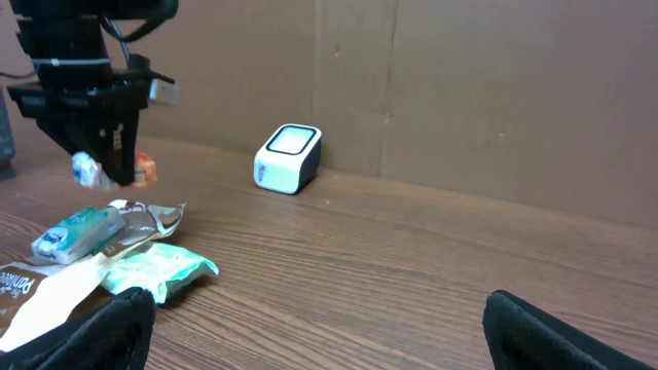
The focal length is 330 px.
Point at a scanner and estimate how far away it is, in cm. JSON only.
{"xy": [287, 157], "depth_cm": 56.0}
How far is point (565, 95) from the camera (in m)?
0.481
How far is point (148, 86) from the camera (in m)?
0.324
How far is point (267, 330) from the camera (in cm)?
31.2
